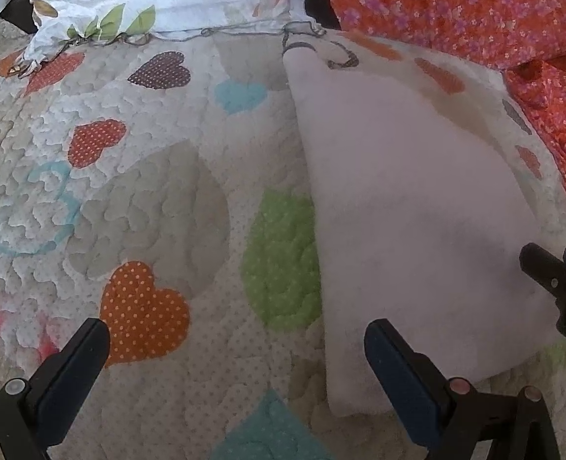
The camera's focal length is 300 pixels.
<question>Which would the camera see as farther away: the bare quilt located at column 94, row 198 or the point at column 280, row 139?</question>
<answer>I think the point at column 280, row 139.</answer>
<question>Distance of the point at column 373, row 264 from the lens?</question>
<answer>About 14.0 cm.</answer>
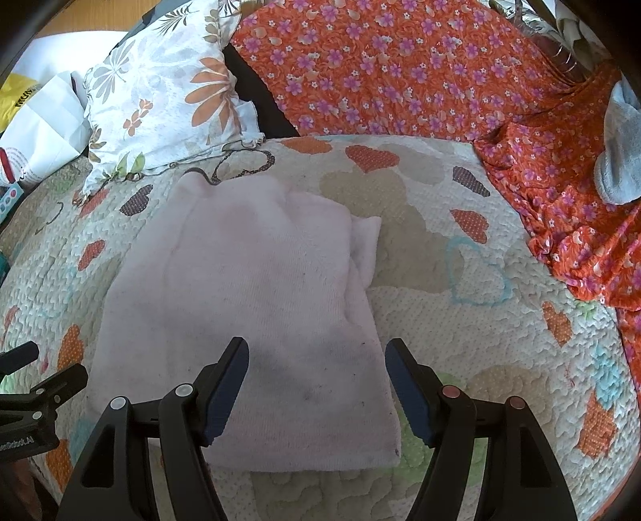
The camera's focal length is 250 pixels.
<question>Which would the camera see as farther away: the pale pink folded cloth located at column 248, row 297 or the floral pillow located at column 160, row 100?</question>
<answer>I think the floral pillow.</answer>
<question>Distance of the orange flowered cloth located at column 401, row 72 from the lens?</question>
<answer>About 33.0 cm.</answer>
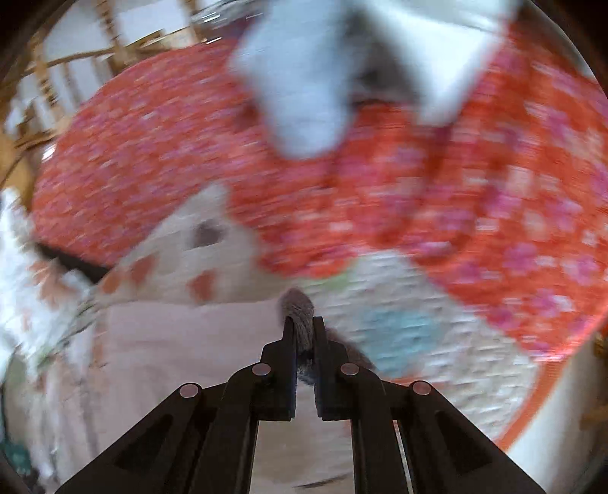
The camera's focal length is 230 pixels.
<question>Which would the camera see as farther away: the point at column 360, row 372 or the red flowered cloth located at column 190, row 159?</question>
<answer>I think the red flowered cloth located at column 190, row 159.</answer>
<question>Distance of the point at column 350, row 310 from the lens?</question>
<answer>About 27.7 cm.</answer>
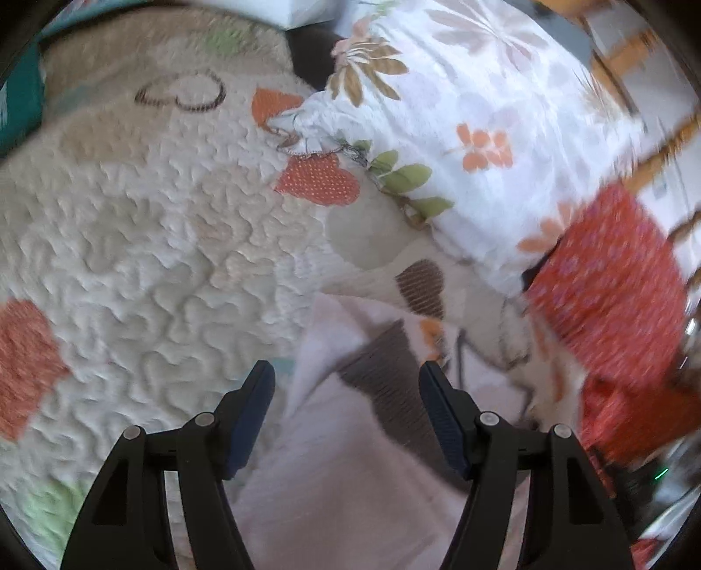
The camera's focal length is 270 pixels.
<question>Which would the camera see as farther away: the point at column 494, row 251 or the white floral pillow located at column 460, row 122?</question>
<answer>I think the point at column 494, row 251.</answer>
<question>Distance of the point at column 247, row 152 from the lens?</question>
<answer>About 22.0 cm.</answer>
